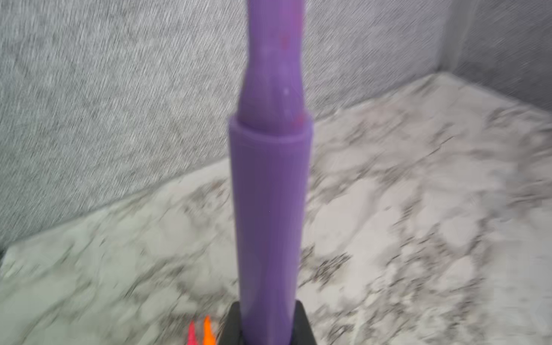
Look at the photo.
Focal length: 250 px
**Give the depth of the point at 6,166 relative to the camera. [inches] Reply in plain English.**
Looking through the camera, the point at 6,166 is about 17 in away.

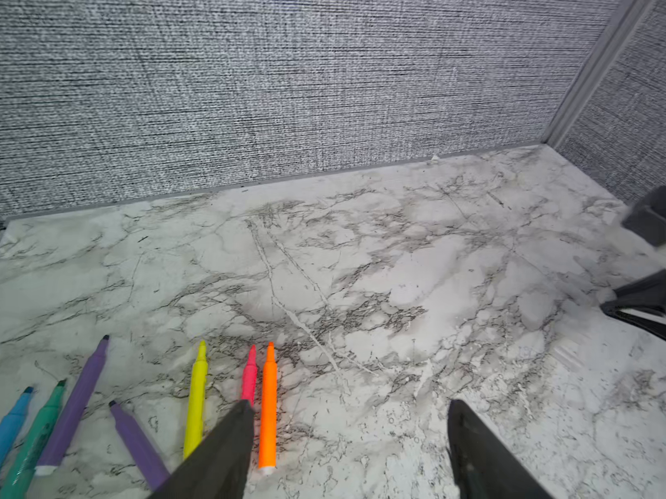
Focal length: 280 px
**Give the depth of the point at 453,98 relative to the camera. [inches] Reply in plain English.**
Looking through the camera, the point at 453,98 is about 23 in away.

